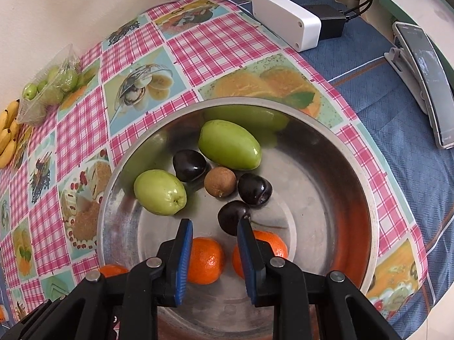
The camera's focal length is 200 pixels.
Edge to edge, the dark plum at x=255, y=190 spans 0.027 m.
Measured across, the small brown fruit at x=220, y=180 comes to 0.026 m.
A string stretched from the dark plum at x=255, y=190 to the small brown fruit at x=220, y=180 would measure 0.028 m.
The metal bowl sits 0.146 m from the camera.
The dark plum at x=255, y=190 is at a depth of 0.145 m.
